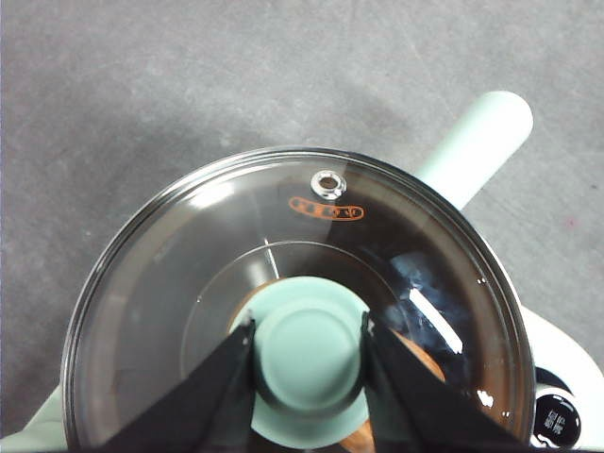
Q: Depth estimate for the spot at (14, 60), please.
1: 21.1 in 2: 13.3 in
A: 2
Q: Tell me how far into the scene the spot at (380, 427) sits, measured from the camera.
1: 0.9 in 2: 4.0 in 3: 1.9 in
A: 2
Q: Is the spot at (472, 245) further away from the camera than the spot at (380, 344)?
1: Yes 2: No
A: 1
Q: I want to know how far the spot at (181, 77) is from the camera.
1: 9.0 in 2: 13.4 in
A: 2
